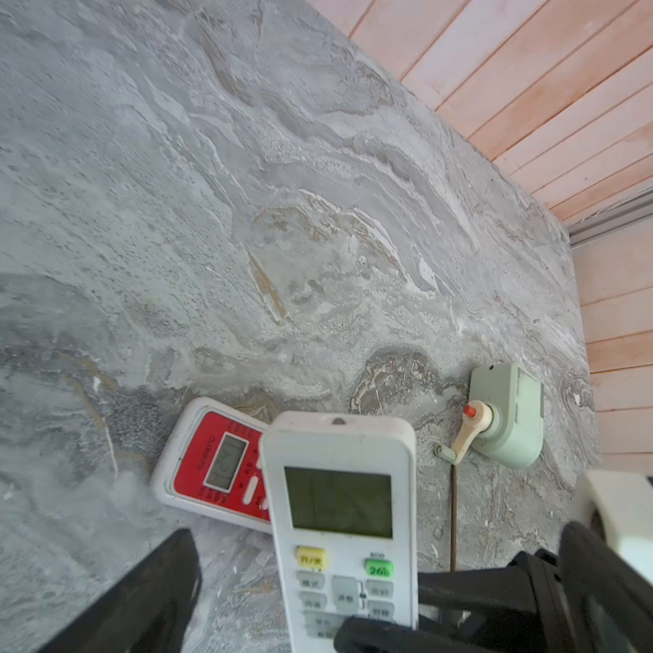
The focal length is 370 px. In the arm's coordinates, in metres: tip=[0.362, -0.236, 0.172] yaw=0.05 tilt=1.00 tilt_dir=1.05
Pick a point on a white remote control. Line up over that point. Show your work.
White remote control: pixel (338, 463)
Spot straight below the gripper: (281, 527)
Offset right in the picture ≈ 0.006 m
Offset up in the picture ≈ 0.020 m
Picture right, in the arm's axes = (cos(yaw), sin(yaw)) = (cos(0.05), sin(0.05)) = (0.999, 0.050)
Picture up, in the arm's axes = (-sin(yaw), cos(yaw)) = (-0.050, 0.999)
Move = offset right × picture right + offset up × picture up = 0.006 × (0.999, 0.050) + 0.020 × (-0.050, 0.999) = (0.005, 0.020) m
Goal = tip + move = (0.362, -0.236) + (0.005, 0.020) = (0.367, -0.216) m
Distance to move = √(0.005² + 0.020²) = 0.021 m
Lined up already (within 0.02 m)? 0.021 ≥ 0.02, so no
